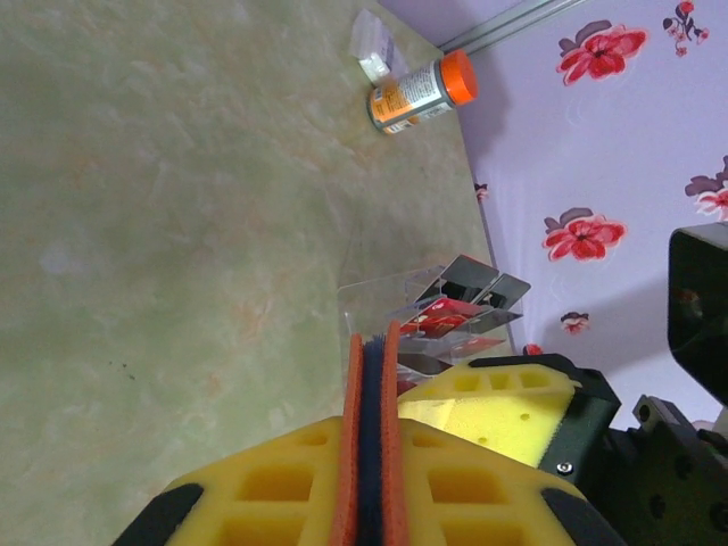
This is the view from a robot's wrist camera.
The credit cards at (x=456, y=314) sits 0.371 meters from the camera.
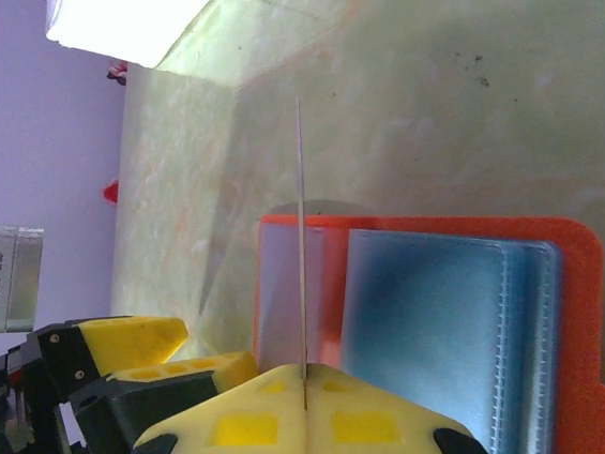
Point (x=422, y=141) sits 0.127 meters from the camera.
